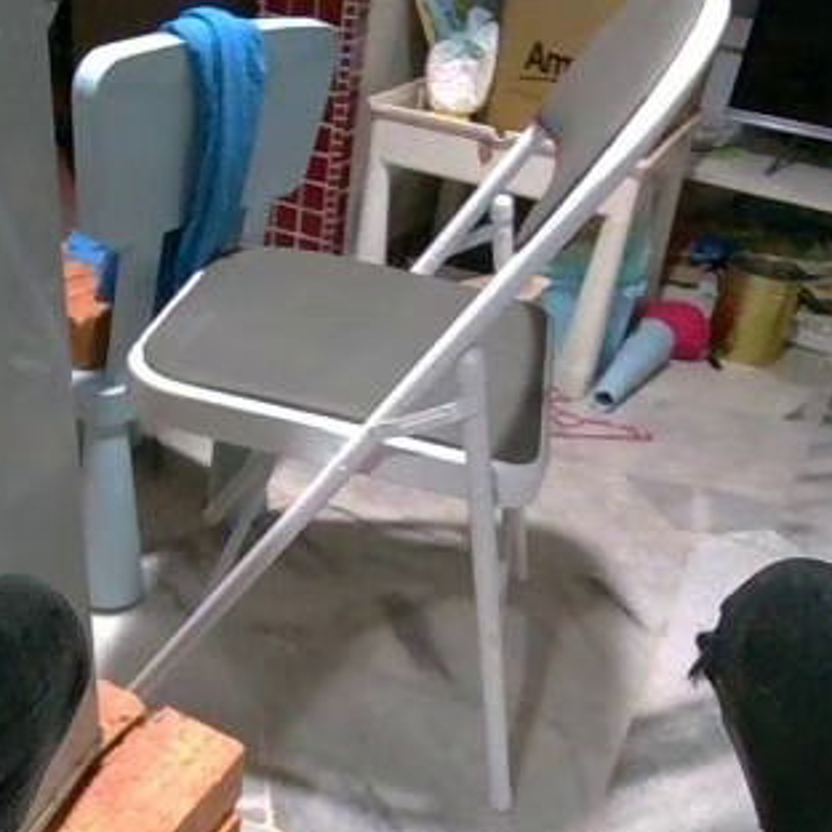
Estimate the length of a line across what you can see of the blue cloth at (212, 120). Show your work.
Real size ≈ 23.5 cm
Endpoints: (210, 263), (215, 10)
Size in the image = √((215 − 210)² + (263 − 10)²) = 253 px
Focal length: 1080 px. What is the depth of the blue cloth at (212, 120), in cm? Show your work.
Distance from the camera = focal length × real size ÷ size in the image = 1080 × 23.5 ÷ 253 = 100.3 cm
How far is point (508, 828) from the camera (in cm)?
105.5
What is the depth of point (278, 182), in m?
1.16
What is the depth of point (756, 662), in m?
0.10
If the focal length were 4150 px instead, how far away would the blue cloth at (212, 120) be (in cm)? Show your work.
Distance from the camera = focal length × real size ÷ size in the image = 4150 × 23.5 ÷ 253 = 385.5 cm
